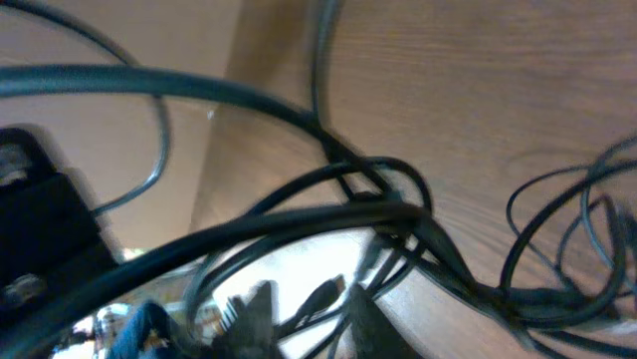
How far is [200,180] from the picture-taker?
0.901 meters

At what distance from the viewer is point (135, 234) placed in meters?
0.856

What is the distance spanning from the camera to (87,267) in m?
0.119

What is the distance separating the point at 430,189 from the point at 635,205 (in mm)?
158

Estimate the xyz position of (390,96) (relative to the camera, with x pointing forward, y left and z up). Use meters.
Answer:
(0.403, -0.093, 0.103)

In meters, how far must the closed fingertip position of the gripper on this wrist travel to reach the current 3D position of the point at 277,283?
0.485

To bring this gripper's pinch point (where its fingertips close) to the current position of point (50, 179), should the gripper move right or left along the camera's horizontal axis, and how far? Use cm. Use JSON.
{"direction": "left", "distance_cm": 9.8}

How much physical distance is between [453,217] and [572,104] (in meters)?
0.137

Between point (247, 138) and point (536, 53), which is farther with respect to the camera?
point (247, 138)

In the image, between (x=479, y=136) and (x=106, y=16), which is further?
(x=106, y=16)

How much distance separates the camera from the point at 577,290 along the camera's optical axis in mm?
241

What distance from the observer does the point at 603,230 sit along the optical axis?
0.764 ft

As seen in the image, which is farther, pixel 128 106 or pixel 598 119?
pixel 128 106

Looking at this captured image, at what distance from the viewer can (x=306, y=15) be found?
1.885 ft

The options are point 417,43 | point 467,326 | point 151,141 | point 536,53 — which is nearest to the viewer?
point 536,53

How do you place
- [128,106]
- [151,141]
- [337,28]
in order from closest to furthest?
[337,28] < [128,106] < [151,141]

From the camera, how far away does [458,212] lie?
320mm

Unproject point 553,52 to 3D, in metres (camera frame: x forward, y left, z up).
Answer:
(0.269, -0.201, 0.107)

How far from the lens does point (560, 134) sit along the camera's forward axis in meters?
0.259

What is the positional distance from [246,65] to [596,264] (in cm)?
71.3

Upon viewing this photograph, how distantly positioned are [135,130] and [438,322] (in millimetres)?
766

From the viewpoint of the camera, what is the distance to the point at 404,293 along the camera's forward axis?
357 millimetres

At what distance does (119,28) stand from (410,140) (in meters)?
0.686

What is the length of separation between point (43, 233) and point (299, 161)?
1.430ft

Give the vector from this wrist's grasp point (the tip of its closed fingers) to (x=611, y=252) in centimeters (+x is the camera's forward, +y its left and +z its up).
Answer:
(13.4, -21.1, -1.8)

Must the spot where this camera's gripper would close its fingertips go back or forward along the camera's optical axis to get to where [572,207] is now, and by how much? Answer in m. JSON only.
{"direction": "forward", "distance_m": 0.154}

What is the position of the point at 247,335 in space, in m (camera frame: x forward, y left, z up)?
(0.065, 0.014, -0.032)
